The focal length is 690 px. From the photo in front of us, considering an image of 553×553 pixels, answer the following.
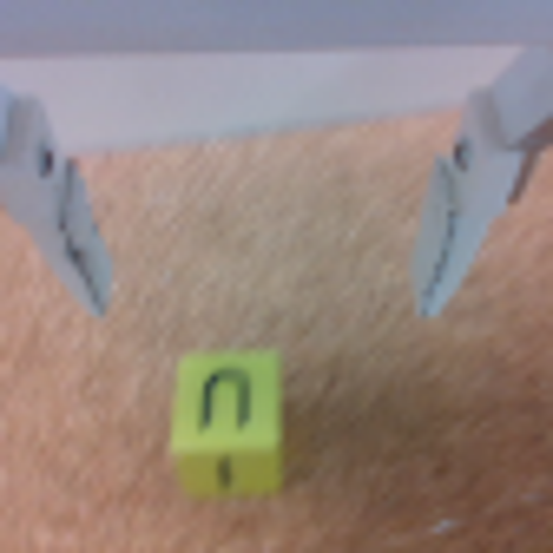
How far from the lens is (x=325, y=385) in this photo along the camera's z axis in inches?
10.50

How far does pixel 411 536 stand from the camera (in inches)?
9.16

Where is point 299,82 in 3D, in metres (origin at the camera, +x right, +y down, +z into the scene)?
(0.008, -0.098, 0.348)

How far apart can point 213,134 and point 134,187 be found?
50 mm

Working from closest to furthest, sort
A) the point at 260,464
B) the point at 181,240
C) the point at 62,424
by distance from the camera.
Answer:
the point at 260,464, the point at 62,424, the point at 181,240

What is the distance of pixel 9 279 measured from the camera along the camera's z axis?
0.30m

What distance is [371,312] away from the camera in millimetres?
285

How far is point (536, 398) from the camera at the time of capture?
0.26m

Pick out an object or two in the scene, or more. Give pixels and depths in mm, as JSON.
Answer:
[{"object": "yellow cube", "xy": [227, 411], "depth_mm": 223}]

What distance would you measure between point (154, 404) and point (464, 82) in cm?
21.9

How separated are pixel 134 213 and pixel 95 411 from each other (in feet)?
0.33

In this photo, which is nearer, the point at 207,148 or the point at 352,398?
the point at 352,398

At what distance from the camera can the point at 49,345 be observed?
28.2 cm

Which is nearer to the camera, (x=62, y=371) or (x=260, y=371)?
(x=260, y=371)

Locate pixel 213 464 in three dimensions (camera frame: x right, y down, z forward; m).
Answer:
(-0.022, 0.060, 0.223)

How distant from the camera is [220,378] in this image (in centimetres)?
22.9

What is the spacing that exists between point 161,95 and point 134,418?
16.9 cm

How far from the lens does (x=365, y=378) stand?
26.8 cm
